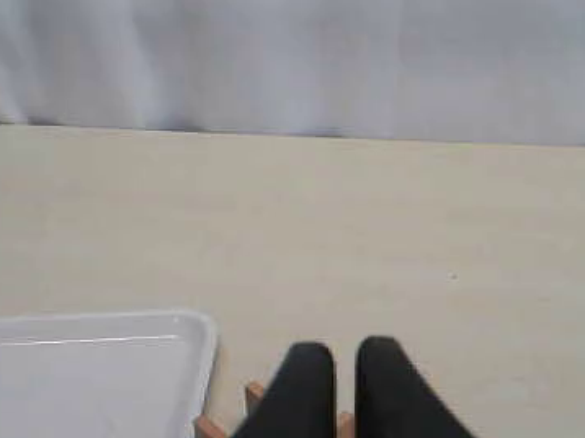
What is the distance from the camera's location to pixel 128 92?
0.778 meters

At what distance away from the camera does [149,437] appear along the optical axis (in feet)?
1.352

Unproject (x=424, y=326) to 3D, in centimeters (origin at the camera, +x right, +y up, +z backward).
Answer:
(7.8, -6.3, -47.5)

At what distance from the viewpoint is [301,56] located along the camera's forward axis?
70.8cm

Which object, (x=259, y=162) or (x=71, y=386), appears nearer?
(x=71, y=386)

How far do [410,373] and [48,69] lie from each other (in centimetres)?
74.5

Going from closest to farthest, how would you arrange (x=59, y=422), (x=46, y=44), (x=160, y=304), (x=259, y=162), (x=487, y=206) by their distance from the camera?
1. (x=59, y=422)
2. (x=160, y=304)
3. (x=487, y=206)
4. (x=259, y=162)
5. (x=46, y=44)

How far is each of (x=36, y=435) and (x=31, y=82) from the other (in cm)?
46.8

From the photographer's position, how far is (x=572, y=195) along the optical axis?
1.994ft

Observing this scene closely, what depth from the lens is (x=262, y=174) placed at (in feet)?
2.238

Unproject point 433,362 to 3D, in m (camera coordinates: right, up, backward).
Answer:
(0.078, -0.079, -0.446)

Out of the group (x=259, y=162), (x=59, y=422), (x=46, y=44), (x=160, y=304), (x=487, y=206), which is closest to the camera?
(x=59, y=422)

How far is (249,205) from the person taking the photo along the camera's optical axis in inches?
24.91

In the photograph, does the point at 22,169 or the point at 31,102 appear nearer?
the point at 22,169

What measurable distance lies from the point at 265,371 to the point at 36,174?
14.26 inches

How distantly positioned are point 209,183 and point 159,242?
0.327 ft

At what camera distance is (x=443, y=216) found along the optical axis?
592mm

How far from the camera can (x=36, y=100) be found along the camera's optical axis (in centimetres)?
80.9

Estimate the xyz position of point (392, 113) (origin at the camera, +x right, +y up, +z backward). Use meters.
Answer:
(0.090, 0.094, -0.714)

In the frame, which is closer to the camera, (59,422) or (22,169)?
(59,422)

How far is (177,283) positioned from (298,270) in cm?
8.1

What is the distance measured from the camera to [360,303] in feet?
1.643

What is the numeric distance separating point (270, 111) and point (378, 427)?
671 mm
